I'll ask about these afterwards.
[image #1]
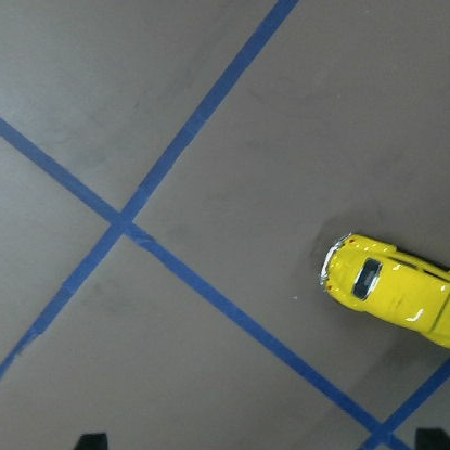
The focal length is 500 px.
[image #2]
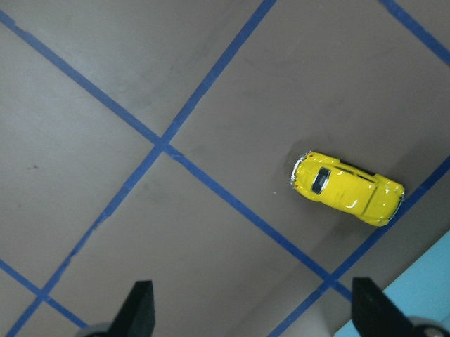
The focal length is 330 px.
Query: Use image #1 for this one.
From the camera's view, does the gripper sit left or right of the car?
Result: Left
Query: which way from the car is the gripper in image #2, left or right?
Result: Left
